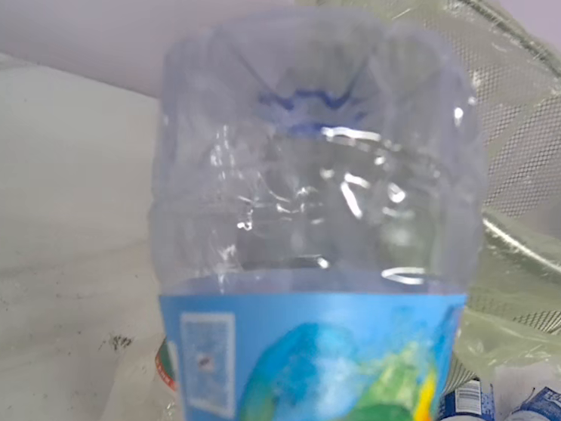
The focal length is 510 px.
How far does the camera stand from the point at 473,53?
1.372ft

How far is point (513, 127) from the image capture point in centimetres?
42.3

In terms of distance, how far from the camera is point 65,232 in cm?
46.6

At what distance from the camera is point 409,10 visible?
0.390 meters

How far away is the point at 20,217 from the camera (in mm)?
458

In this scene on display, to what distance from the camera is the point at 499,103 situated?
0.426m

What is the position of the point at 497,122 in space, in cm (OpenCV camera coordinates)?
(18.1, -6.6, 43.0)

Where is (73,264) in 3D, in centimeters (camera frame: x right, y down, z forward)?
(-17.8, 4.6, 44.9)

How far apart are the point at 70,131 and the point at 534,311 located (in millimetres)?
469

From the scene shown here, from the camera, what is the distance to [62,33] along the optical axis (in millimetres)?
598

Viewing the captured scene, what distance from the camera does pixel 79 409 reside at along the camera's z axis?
14.63 inches

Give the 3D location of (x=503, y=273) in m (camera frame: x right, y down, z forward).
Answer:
(0.102, 0.027, 0.226)

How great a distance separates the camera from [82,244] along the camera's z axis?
1.523 ft
